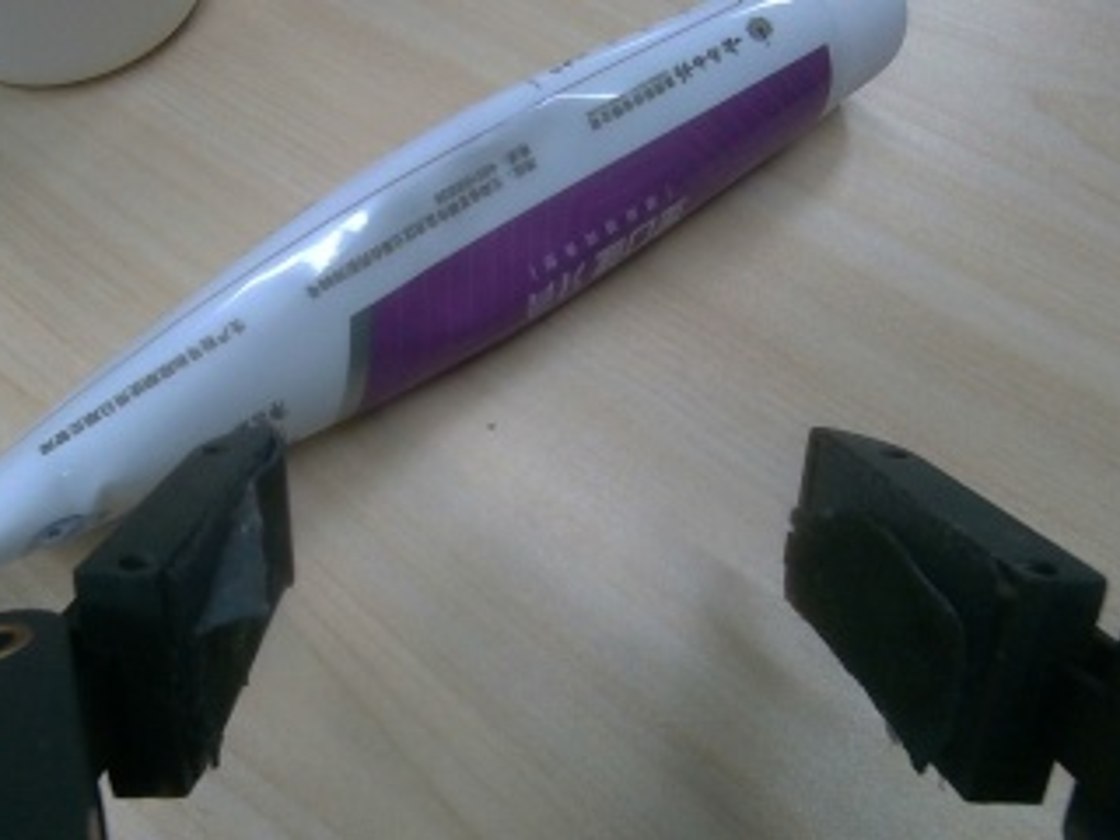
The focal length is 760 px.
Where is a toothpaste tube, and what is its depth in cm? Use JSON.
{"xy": [491, 218], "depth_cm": 12.7}
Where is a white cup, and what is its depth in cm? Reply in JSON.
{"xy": [33, 43], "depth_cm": 17.3}
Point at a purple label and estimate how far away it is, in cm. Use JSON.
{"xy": [540, 253], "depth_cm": 13.1}
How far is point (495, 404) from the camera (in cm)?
14.1
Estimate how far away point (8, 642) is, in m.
0.064
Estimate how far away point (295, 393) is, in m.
0.118
